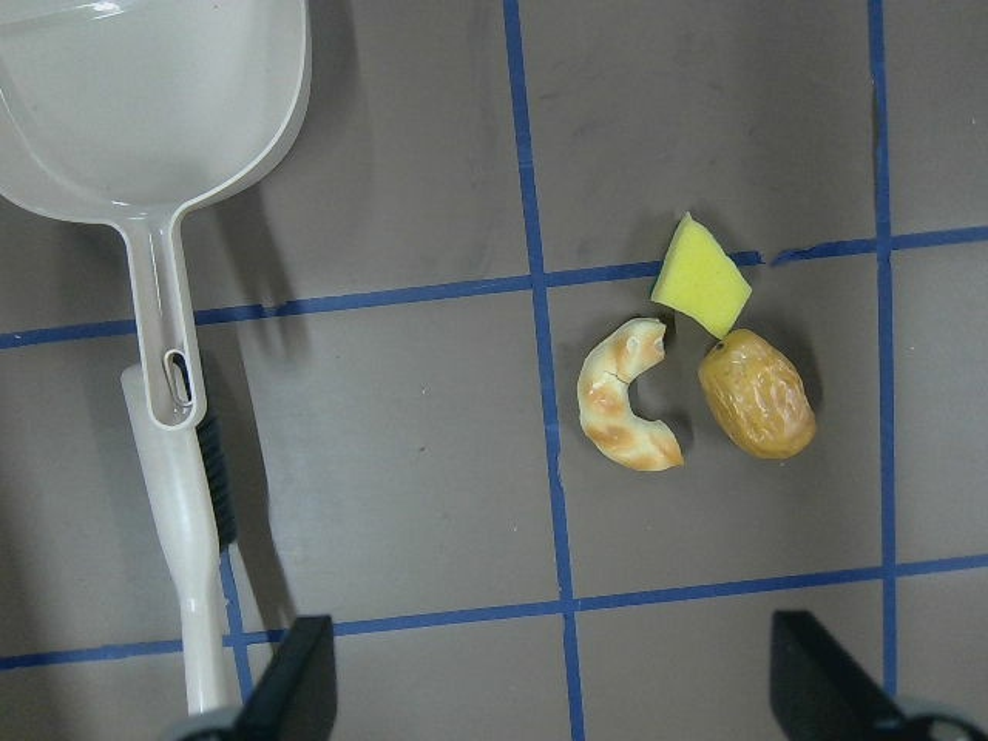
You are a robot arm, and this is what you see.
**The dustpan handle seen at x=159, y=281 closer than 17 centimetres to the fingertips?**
no

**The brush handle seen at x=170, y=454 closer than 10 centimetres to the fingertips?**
no

